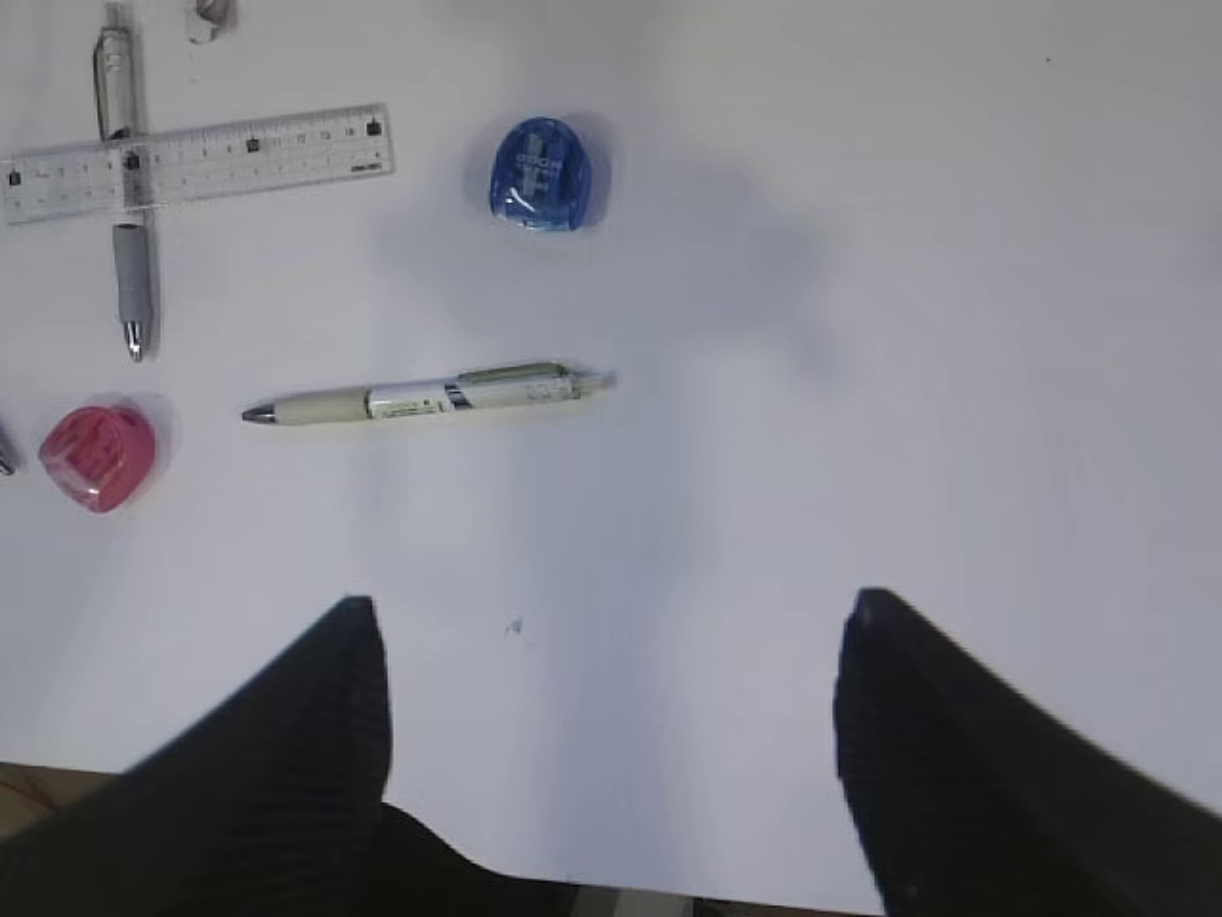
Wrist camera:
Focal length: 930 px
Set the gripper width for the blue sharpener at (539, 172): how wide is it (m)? 0.038 m
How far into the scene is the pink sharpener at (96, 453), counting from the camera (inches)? 14.9 in
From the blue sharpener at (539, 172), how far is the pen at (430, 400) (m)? 0.097 m
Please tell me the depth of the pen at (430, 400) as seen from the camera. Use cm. 36.7 cm
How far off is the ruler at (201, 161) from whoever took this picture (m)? 0.391 m
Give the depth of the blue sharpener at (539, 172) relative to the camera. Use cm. 35.4 cm
